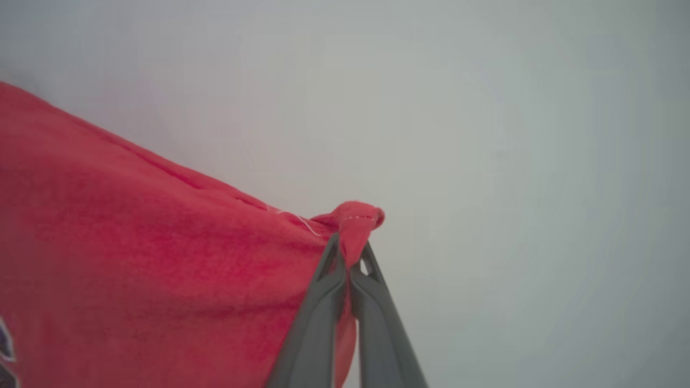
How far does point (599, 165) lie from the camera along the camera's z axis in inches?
15.40

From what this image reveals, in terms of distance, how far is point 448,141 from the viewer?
1.403 feet

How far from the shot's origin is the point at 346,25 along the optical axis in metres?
0.419

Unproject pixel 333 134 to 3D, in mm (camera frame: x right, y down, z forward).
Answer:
(-18, -100, 452)

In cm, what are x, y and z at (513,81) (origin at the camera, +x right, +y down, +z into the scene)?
(25.6, -17.1, 39.5)

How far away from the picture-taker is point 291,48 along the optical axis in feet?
1.419

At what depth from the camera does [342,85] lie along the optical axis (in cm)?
43.5

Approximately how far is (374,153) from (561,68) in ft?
0.996

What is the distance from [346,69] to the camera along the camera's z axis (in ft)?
1.412

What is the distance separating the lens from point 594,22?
1.200 ft

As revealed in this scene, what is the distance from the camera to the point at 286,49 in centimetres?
43.3

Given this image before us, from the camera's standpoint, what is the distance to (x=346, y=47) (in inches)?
16.71

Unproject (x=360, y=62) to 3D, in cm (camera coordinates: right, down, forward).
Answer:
(2.7, -21.2, 42.7)
